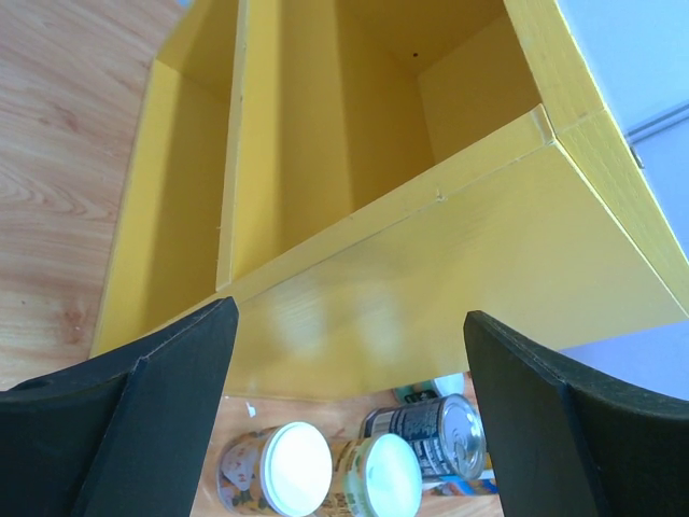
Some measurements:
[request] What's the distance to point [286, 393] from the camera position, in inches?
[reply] The depth is 15.6 inches.
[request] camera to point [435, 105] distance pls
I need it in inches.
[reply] The camera is 18.0 inches from point [435, 105].
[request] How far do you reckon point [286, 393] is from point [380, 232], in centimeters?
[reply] I get 30.0 centimeters.
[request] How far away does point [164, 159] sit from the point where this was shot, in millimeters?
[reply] The depth is 406 millimeters.
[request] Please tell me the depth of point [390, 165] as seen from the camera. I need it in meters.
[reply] The depth is 0.363 meters.
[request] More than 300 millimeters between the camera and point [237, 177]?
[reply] no
